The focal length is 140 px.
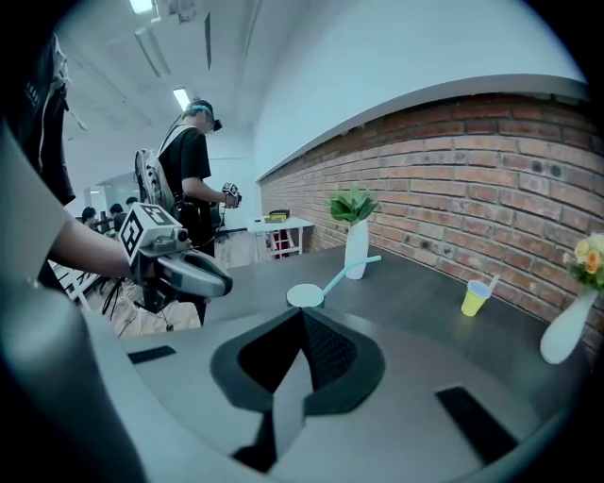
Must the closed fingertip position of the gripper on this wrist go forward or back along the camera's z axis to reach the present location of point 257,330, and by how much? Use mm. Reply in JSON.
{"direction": "back", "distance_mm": 39}

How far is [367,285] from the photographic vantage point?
17.03 inches

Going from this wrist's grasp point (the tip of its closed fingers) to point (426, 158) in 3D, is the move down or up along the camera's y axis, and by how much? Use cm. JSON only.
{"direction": "up", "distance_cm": 37.9}

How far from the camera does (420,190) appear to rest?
485 millimetres

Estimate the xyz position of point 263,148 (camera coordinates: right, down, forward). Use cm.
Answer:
(-69.8, -165.5, 233.3)

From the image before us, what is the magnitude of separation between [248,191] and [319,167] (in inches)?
122.78

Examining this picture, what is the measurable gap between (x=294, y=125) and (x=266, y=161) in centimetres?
123.5

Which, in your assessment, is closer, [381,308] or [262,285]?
[381,308]

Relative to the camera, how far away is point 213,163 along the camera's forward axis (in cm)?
322.1

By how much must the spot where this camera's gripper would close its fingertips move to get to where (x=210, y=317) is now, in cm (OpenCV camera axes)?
(-23.7, 16.0, 21.1)

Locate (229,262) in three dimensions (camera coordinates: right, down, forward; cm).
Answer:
(-123.4, 42.0, 228.3)

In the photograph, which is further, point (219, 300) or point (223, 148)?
point (223, 148)

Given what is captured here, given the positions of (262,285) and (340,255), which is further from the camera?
(340,255)

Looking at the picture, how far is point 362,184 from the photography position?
77.1 centimetres

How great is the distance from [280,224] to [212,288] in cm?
123.6

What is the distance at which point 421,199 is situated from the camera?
0.489 metres

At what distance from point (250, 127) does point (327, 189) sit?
3827 mm

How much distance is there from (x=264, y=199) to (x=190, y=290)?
3.548 metres

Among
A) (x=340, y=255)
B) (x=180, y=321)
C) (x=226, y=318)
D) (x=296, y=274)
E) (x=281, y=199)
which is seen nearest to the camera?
(x=226, y=318)

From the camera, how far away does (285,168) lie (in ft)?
6.173

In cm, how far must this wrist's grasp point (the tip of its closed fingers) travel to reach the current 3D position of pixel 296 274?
42.2

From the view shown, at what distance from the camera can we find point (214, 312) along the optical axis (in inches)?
13.21

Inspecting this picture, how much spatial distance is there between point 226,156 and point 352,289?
4315 mm

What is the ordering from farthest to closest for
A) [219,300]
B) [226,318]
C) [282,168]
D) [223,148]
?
[223,148], [282,168], [219,300], [226,318]

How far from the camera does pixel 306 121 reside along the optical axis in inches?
37.42

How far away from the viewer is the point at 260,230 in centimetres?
120.2

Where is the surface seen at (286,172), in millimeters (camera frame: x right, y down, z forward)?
(-211, -917, 1866)
